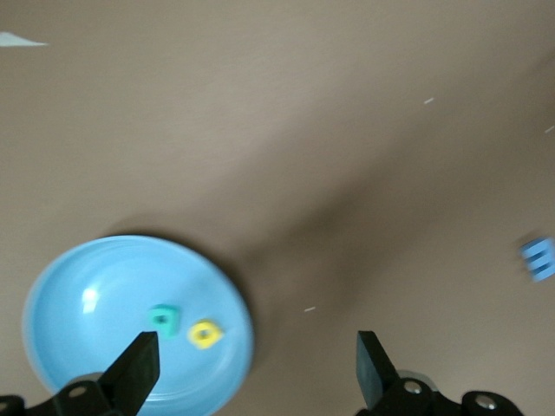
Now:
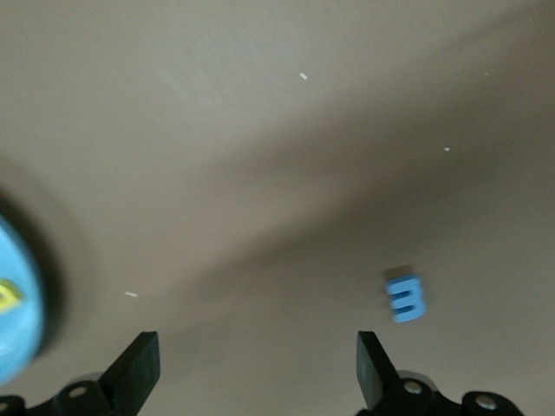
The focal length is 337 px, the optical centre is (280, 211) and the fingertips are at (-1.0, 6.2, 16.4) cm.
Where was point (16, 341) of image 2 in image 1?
[227, 367]
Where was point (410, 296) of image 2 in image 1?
[544, 255]
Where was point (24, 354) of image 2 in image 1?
[240, 376]
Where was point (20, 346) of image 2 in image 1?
[234, 370]
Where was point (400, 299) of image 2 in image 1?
[535, 261]
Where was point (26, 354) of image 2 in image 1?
[241, 375]
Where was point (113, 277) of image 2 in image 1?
[293, 298]
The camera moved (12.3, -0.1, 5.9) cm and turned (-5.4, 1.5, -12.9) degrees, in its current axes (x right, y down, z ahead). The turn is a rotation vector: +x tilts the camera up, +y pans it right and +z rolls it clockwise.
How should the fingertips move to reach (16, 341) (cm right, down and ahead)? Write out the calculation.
Same point in image 1: (227, 367)
Lens distortion: small
With the camera's turn undone = (227, 367) rotated by (5.4, -1.5, 12.9) degrees = (191, 315)
Parallax in x = 191 - 16 = 175 px
Pixels from centre = 191 - 280 = -89 px
Depth = (focal length × move right - pixels from centre × move ahead) / parallax = (337 × 12.3 - (-89) × 5.9) / 175 = (4145.1 - (-525.1)) / 175 = 4670.2 / 175 = 26.7 cm
Right of the camera ≈ -21.1 cm
Down from the camera ≈ 10.4 cm
From the fingertips = (right, down, depth) - fingertips = (-21.1, 10.4, 26.7) - (-1.0, 6.2, 16.4) = (-20.1, 4.2, 10.3) cm
Between the fingers? no
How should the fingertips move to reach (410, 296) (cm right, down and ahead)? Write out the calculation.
Same point in image 1: (544, 255)
Lens distortion: small
With the camera's turn undone = (544, 255) rotated by (5.4, -1.5, 12.9) degrees = (514, 277)
Parallax in x = 514 - 410 = 104 px
Pixels from centre = 514 - 280 = 234 px
Depth = (focal length × move right - pixels from centre × move ahead) / parallax = (337 × 12.3 - 234 × 5.9) / 104 = (4145.1 - 1380.6) / 104 = 2764.5 / 104 = 26.6 cm
Right of the camera = (x - centre x) × depth / focal length = (410 - 280) × 26.6 / 337 = 10.3 cm
Down from the camera = (y - centre y) × depth / focal length = (296 - 211) × 26.6 / 337 = 6.7 cm
From the fingertips = (right, down, depth) - fingertips = (10.3, 6.7, 26.6) - (-1.0, 6.2, 16.4) = (11.3, 0.5, 10.2) cm
Between the fingers? no
